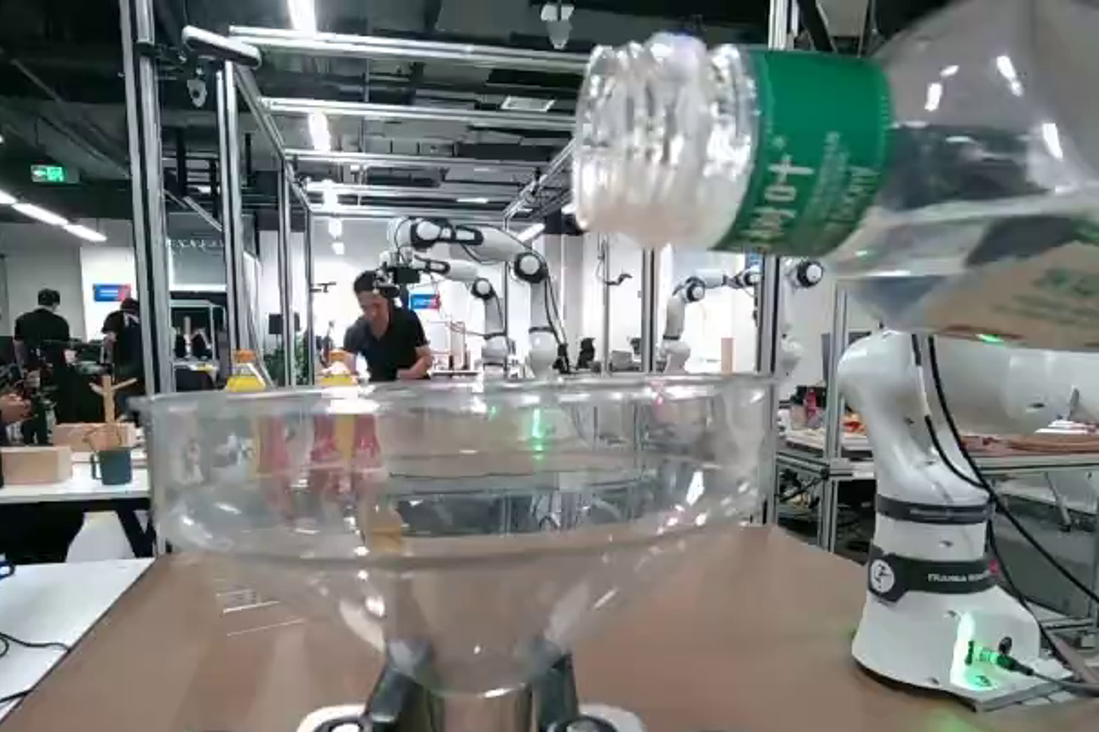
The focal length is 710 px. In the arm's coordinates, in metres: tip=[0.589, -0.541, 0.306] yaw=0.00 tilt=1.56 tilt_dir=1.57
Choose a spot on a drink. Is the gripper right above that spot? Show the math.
Drink: at (936, 164)
Spot straight below the gripper: below the picture
Error right in the picture: about 0.118 m
Error up in the picture: about 0.046 m
Picture right, in the arm's axes = (cos(yaw), sin(yaw)) = (cos(0.00), sin(0.00)) = (1.000, 0.000)
Picture up, in the arm's axes = (-sin(yaw), cos(yaw)) = (0.000, 1.000)
Move = error right * picture right + error up * picture up = 0.118 * (1.000, 0.000) + 0.046 * (0.000, 1.000) = (0.118, 0.046) m
Target = tip + move = (0.589, -0.541) + (0.118, 0.046) = (0.707, -0.495) m
Distance to move = sqrt(0.118^2 + 0.046^2) = 0.127 m
Lined up (within 0.02 m)? 0.127 >= 0.02, so no
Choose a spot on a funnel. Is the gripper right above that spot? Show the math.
Funnel: at (471, 522)
Spot straight below the gripper: below the picture
Error right in the picture: about 0.003 m
Error up in the picture: about -0.049 m, ignoring height (the point only appears above the landing spot because of the viewpoint)
Picture right, in the arm's axes = (cos(yaw), sin(yaw)) = (cos(0.00), sin(0.00)) = (1.000, 0.000)
Picture up, in the arm's axes = (-sin(yaw), cos(yaw)) = (0.000, 1.000)
Move = error right * picture right + error up * picture up = 0.003 * (1.000, 0.000) + (-0.049) * (0.000, 1.000) = (0.003, -0.049) m
Target = tip + move = (0.589, -0.541) + (0.003, -0.049) = (0.592, -0.590) m
Distance to move = sqrt(0.003^2 + (-0.049)^2) = 0.049 m
Lined up (within 0.02 m)? 0.049 >= 0.02, so no
